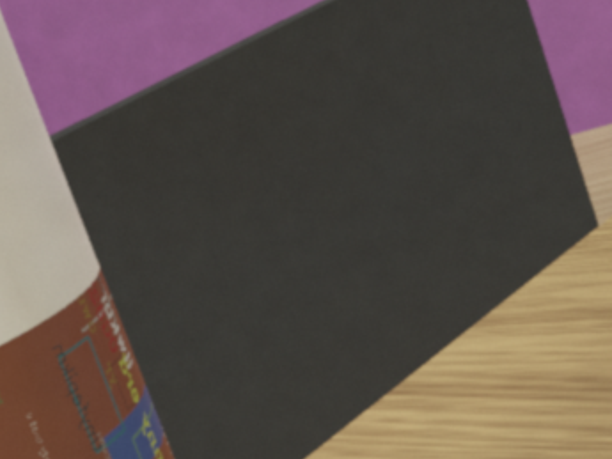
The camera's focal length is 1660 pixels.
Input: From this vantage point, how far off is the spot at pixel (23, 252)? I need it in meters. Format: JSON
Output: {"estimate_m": 0.360}
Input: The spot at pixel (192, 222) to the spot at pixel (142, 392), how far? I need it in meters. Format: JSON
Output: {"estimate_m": 0.568}
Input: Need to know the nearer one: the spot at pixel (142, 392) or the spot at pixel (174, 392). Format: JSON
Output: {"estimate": "spot at pixel (142, 392)"}
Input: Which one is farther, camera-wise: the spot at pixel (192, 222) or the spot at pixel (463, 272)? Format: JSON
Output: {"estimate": "spot at pixel (463, 272)"}
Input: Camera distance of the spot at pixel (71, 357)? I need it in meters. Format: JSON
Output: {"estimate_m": 0.367}
